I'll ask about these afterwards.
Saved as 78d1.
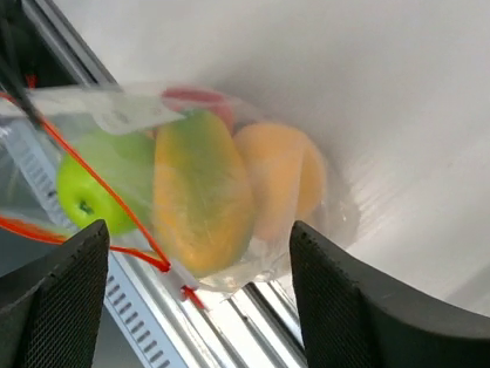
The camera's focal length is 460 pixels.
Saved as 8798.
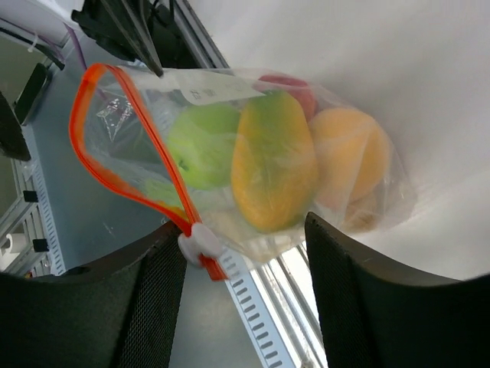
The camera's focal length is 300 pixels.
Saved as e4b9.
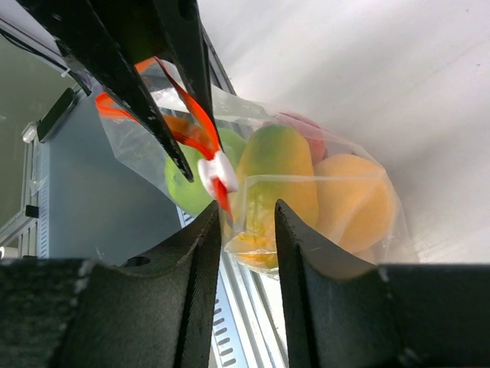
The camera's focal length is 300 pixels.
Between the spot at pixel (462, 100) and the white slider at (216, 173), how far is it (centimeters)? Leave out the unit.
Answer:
27.0
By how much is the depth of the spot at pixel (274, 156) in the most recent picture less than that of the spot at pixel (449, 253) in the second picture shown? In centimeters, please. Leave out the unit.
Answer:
4.8
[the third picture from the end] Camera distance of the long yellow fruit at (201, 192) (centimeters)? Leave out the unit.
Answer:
30.3
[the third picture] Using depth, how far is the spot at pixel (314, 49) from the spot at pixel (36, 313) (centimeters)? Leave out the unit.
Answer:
43.9
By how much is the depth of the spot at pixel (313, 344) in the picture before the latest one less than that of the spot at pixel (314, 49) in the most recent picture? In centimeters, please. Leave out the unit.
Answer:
7.4
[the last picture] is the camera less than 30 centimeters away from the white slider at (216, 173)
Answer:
Yep.
